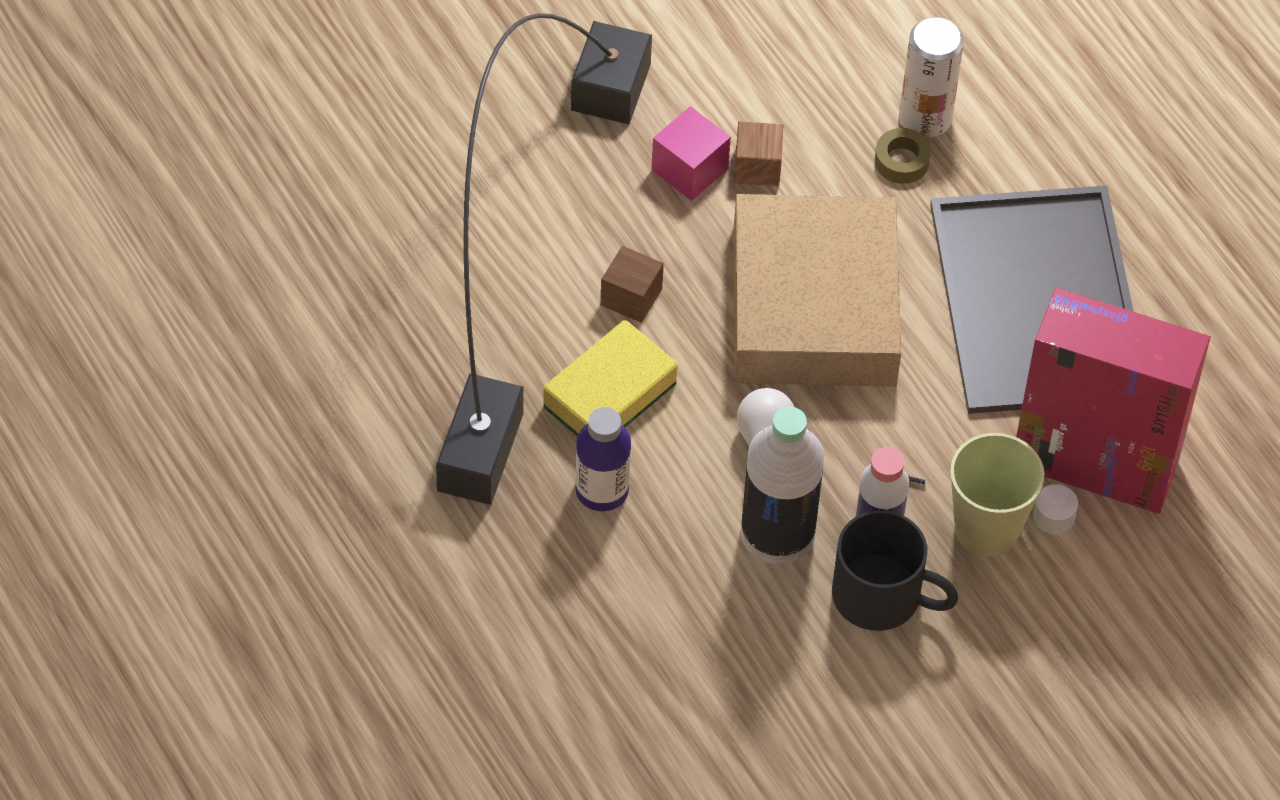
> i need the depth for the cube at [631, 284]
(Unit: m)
The camera is 4.0 meters from the cube at [631, 284].
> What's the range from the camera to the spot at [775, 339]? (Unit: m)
3.9 meters or so.
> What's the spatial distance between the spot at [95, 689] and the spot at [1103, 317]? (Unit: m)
1.0 meters or so.
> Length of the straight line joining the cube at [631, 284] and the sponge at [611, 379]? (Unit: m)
Estimated: 0.1 meters.
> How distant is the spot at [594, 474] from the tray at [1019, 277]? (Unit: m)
About 0.5 meters.
